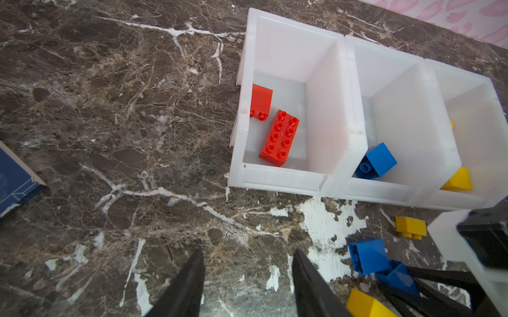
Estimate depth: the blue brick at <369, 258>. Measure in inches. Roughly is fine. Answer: That's 8 in.
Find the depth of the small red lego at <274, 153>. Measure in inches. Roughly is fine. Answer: That's 9 in.
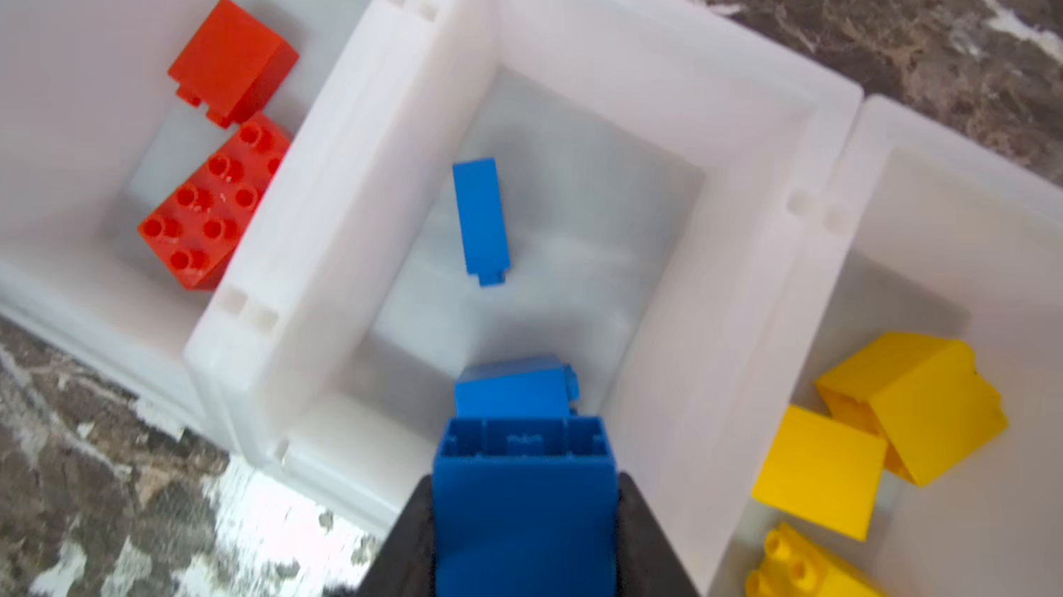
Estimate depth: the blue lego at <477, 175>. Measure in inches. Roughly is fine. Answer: That's 7 in.
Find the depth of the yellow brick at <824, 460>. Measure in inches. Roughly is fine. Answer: That's 6 in.
